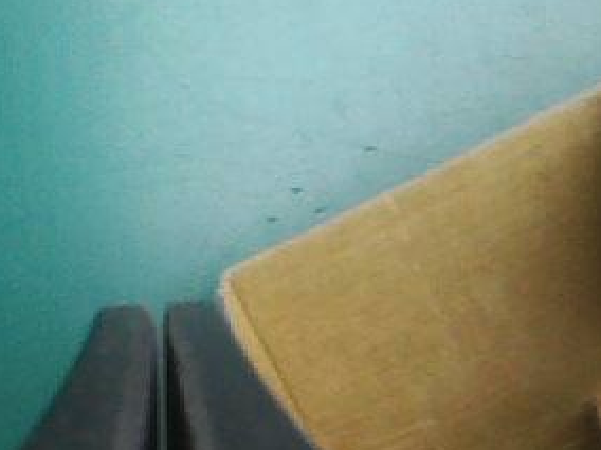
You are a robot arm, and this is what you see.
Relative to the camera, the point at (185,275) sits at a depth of 36.1 cm.
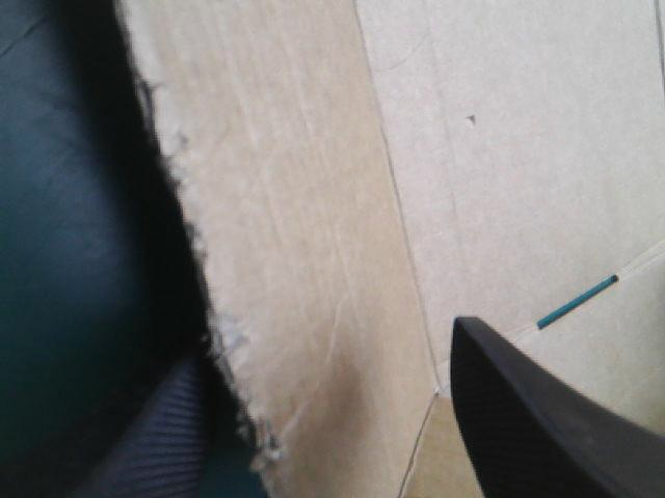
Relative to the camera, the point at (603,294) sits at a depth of 23.8 cm.
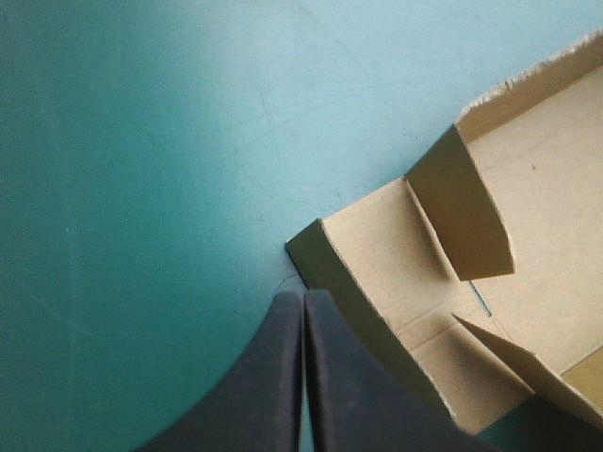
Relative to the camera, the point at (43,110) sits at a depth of 34.3 cm.
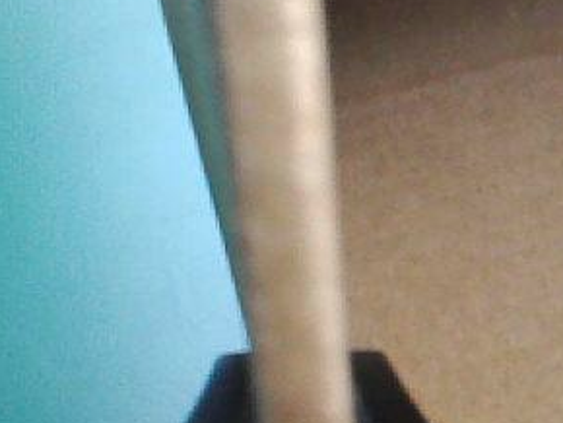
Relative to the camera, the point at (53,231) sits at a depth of 44.3 cm.
